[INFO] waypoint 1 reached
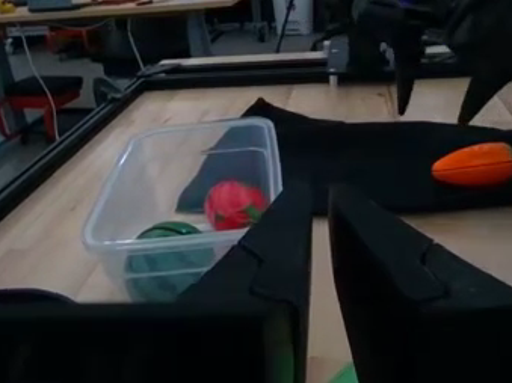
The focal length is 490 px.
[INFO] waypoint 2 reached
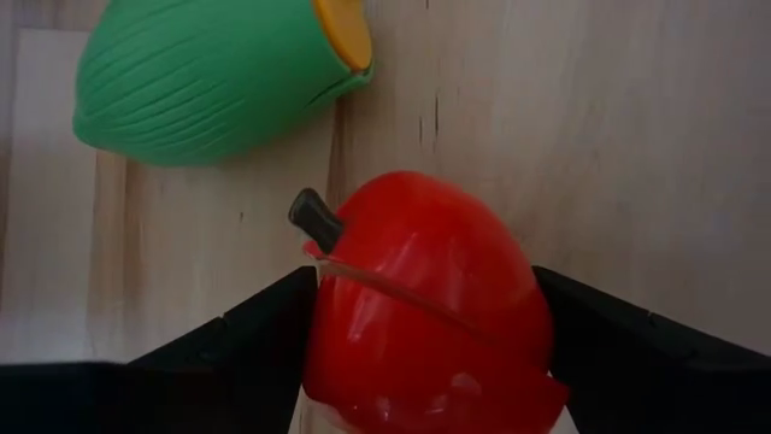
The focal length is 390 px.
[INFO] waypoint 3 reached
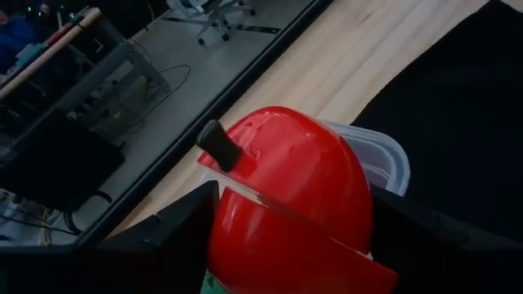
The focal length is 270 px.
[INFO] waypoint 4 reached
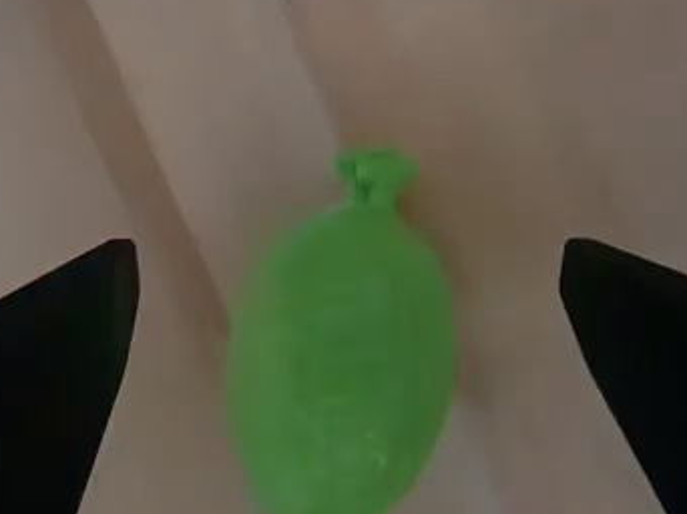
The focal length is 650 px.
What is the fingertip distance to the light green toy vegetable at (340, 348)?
approx. 3.4 centimeters
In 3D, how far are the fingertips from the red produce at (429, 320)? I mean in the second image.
approx. 3.7 centimeters
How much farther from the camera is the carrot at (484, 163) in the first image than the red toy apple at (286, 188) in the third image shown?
36.9 centimeters
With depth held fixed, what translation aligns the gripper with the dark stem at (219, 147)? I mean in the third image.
left 2.3 centimeters, up 2.9 centimeters
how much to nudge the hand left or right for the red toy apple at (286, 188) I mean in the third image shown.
left 0.4 centimeters
